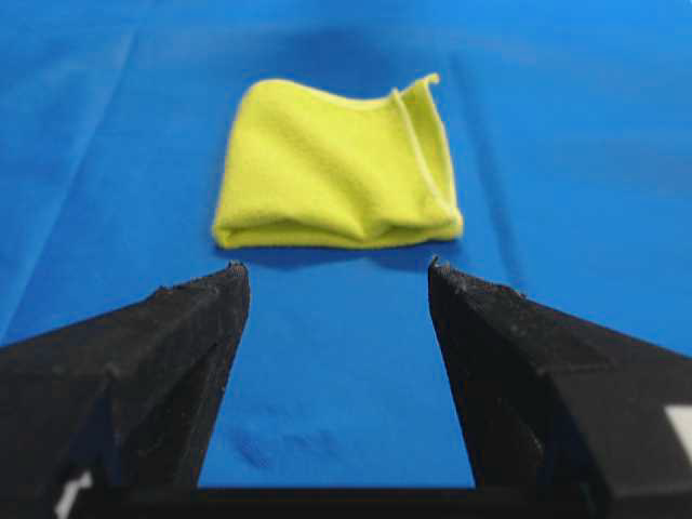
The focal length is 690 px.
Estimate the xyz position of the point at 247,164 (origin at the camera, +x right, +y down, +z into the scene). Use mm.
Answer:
(-55, -58, 438)

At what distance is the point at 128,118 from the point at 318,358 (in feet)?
0.871

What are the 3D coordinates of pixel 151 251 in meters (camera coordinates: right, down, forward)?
(-0.110, -0.002, 0.415)

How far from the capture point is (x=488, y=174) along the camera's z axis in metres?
0.466

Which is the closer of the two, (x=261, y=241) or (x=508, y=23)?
(x=261, y=241)

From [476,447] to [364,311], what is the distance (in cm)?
25.1

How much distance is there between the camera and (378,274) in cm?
40.1

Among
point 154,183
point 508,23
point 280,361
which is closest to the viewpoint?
point 280,361

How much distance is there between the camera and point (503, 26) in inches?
24.41

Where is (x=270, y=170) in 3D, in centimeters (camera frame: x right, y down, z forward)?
(-4.0, -5.3, 43.3)

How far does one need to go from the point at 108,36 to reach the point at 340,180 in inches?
12.12

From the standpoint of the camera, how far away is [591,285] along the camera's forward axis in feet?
1.292

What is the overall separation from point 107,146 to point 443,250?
0.824 ft

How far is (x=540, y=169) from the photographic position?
18.56 inches

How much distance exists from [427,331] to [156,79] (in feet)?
1.066

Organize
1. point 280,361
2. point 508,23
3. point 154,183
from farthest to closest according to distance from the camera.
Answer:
1. point 508,23
2. point 154,183
3. point 280,361

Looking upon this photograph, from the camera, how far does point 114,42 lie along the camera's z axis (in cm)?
60.0

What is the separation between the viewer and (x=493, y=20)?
629 millimetres

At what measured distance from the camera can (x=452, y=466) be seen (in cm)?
31.5

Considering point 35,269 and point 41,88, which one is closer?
point 35,269

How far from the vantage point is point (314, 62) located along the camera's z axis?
57.5 centimetres

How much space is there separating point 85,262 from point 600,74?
42.5cm

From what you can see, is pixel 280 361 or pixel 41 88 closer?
pixel 280 361
